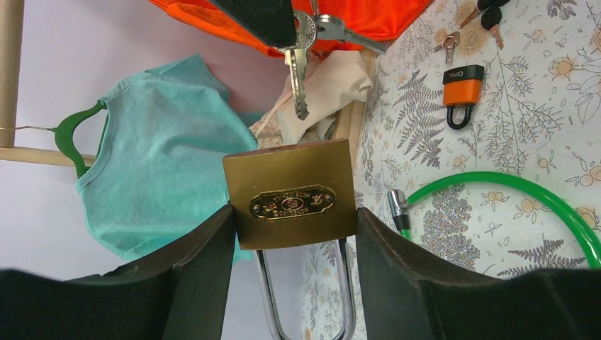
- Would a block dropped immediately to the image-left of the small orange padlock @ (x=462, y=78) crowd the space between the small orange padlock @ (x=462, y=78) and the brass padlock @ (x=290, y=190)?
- yes
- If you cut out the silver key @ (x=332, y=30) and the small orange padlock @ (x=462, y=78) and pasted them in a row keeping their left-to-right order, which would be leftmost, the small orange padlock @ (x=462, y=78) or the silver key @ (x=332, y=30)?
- the silver key
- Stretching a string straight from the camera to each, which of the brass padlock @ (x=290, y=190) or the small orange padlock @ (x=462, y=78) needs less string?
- the brass padlock
